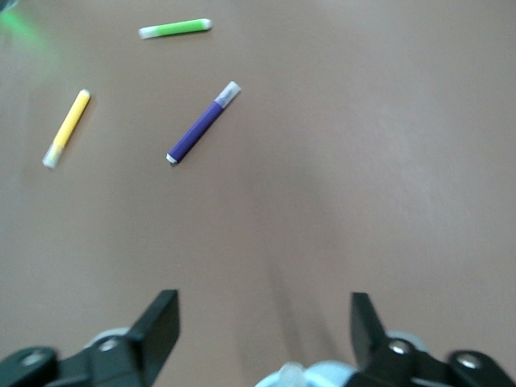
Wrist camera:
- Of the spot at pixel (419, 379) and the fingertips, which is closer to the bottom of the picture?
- The spot at pixel (419, 379) is nearer the bottom of the picture than the fingertips.
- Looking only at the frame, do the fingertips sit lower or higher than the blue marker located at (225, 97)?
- The fingertips are lower in the frame.
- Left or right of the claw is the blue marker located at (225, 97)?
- Going by the photo, left.
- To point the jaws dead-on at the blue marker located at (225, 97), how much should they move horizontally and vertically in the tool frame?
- You'd move 2.8 in left and 5.1 in up.
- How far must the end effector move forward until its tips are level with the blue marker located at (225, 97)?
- About 12.3 in, forward only.
